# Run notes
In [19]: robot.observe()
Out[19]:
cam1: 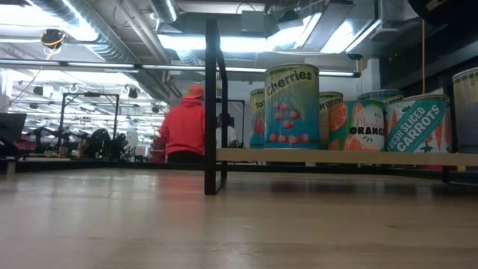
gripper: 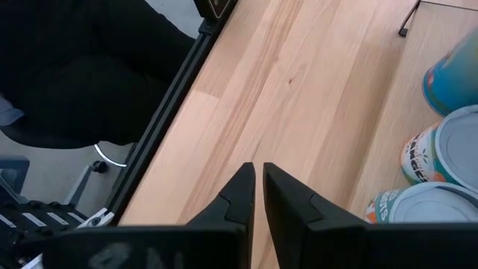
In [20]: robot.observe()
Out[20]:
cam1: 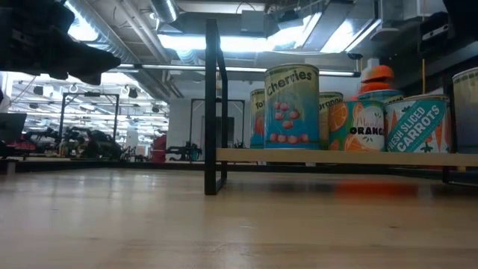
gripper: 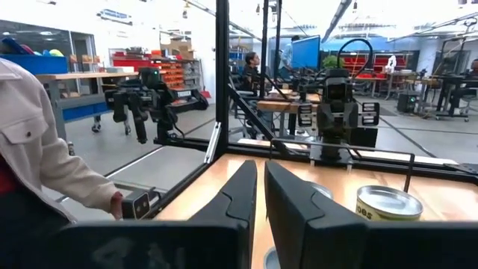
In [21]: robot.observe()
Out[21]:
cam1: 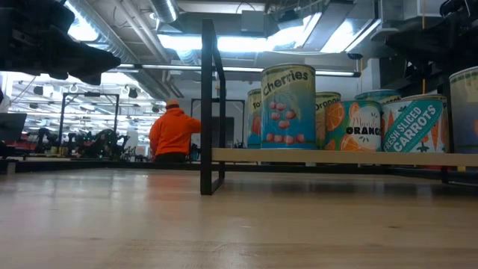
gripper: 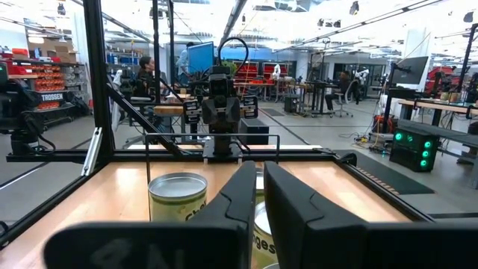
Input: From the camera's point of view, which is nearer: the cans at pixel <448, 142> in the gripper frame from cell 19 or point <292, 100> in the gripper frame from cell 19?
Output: The closer one is the cans at pixel <448, 142> in the gripper frame from cell 19.
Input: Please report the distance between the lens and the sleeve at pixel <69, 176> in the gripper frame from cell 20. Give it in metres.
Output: The depth is 0.578 m.
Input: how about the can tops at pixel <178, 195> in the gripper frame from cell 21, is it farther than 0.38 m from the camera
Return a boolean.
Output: False
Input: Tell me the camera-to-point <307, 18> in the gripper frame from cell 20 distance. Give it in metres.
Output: Approximately 4.707 m.
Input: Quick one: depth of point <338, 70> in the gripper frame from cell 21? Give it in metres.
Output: That's 5.445 m.
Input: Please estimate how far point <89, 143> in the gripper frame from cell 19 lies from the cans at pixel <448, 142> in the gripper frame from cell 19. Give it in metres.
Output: Roughly 0.695 m in a straight line.
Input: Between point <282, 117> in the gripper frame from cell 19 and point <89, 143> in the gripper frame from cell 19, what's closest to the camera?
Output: It looks like point <282, 117> in the gripper frame from cell 19 is nearer.
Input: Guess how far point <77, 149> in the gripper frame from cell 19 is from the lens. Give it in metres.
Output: Maybe 1.294 m.
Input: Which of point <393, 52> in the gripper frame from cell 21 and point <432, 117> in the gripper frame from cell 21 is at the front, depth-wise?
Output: Point <432, 117> in the gripper frame from cell 21 sits closer.
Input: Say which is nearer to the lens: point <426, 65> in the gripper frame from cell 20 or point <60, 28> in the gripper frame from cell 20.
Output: Going with point <60, 28> in the gripper frame from cell 20.
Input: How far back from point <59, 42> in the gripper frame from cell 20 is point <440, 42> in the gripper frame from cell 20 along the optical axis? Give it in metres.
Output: 1.016 m more distance.
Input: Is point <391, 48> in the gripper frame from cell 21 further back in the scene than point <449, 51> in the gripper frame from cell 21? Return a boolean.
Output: True
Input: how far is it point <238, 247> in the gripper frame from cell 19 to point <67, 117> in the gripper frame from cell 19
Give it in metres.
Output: That's roughly 0.627 m.
